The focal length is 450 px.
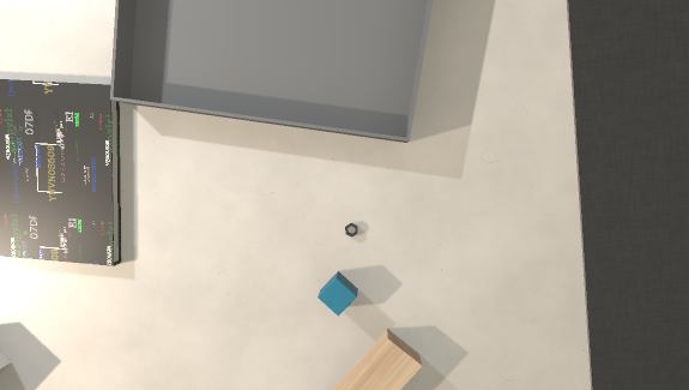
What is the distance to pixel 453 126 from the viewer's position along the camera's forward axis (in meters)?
0.35

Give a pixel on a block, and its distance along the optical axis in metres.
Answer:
(338,293), 0.339 metres

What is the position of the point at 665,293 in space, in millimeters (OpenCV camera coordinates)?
(736, 230, 1047)

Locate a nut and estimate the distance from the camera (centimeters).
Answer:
(351, 234), 35.2 centimeters

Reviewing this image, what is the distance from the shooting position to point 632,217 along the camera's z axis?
103.9 cm

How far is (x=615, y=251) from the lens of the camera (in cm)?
104.6

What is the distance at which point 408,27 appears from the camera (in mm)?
341

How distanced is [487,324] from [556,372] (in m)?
0.07

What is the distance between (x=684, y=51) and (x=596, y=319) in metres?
0.61

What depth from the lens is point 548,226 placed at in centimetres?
34.9

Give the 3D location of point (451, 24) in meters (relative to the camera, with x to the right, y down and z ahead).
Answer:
(0.077, -0.123, 0.342)

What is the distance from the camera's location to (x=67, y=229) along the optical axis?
357 mm

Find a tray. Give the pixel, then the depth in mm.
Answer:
[276, 31], 346 mm

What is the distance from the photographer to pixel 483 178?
1.144ft

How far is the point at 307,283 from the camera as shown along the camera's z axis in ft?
1.19
